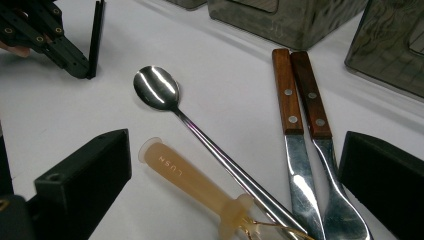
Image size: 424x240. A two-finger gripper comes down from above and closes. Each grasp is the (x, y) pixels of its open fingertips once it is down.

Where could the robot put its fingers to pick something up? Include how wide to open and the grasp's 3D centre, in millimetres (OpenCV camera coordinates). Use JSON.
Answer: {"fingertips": [[130, 103], [183, 78]], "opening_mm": 53, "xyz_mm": [-50, -27, 201]}

